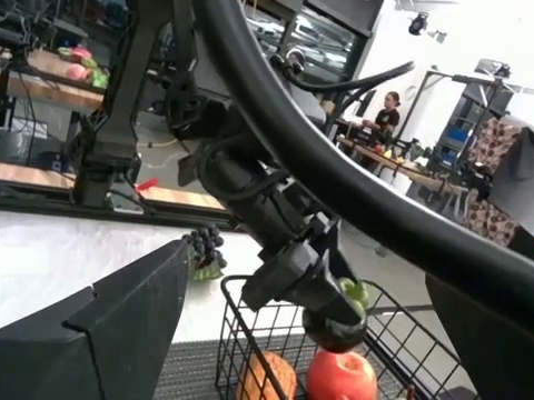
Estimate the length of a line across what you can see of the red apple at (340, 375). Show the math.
Actual size ≈ 7.4 cm
Edges: (307, 375), (375, 375)
Size in pixels = 375 - 307 = 68 px
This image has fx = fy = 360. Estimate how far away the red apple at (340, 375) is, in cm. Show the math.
Distance from the camera = focal length × actual size / size in pixels = 360 × 7.4 / 68 = 39.2 cm
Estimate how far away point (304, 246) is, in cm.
28.8
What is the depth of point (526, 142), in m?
3.53
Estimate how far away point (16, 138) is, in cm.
221.3
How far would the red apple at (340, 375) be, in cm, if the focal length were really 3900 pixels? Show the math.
Distance from the camera = focal length × actual size / size in pixels = 3900 × 7.4 / 68 = 424.4 cm
